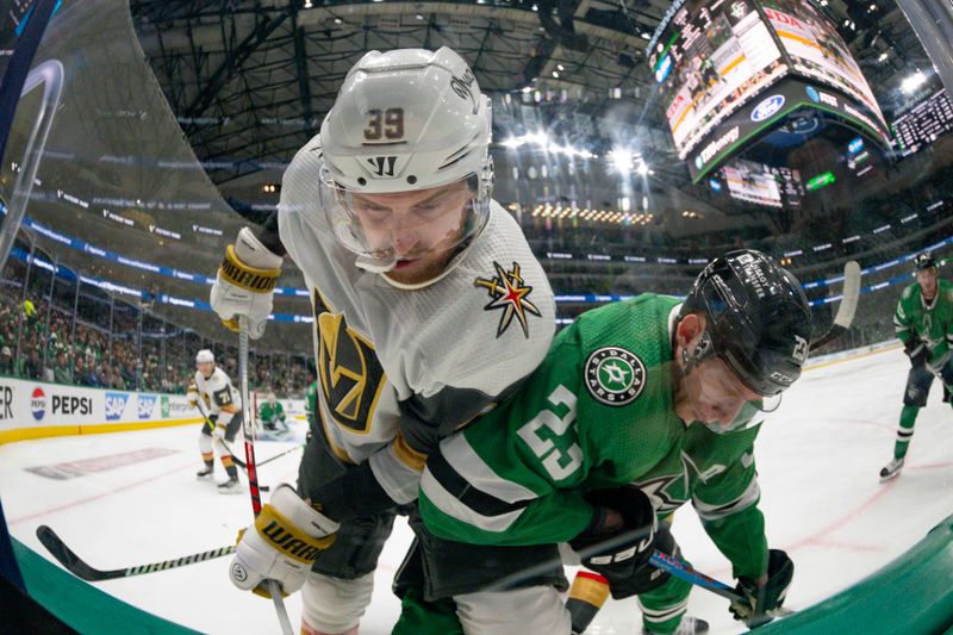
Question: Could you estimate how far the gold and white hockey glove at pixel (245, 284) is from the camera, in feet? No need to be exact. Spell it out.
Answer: Six feet

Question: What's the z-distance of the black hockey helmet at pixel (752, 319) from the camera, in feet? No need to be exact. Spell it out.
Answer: Six feet

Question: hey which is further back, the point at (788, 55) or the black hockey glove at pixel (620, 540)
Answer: The black hockey glove at pixel (620, 540)

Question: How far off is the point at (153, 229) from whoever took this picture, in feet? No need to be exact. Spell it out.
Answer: Six feet

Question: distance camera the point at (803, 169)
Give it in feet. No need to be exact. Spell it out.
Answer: Five feet

